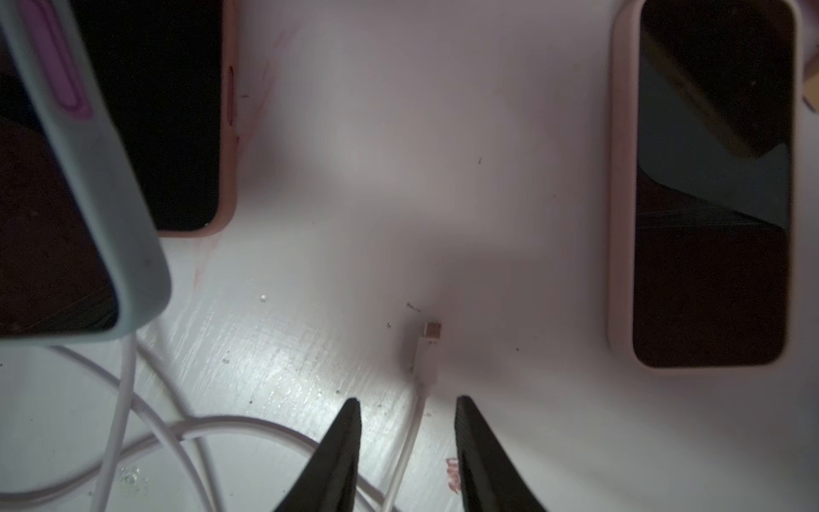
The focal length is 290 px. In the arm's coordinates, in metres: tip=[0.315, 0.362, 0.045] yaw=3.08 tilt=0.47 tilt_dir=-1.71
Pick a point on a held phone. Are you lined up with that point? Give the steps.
Held phone: pixel (88, 185)
Where the gripper would land: (403, 376)
Offset right in the picture ≈ -0.063 m
Offset up in the picture ≈ 0.062 m
Picture right, in the arm's axes = (cos(yaw), sin(yaw)) = (cos(3.08), sin(3.08)) = (-0.998, 0.062)
Picture up, in the arm's axes = (-sin(yaw), cos(yaw)) = (-0.062, -0.998)
Move = offset right × picture right + offset up × picture up = -0.063 × (-0.998, 0.062) + 0.062 × (-0.062, -0.998) = (0.059, -0.066) m
Goal = tip + move = (0.315, 0.362) + (0.059, -0.066) = (0.374, 0.296) m
Length of the move = √(0.059² + (-0.066)²) = 0.089 m
Lined up (within 0.02 m)? 0.089 ≥ 0.02, so no
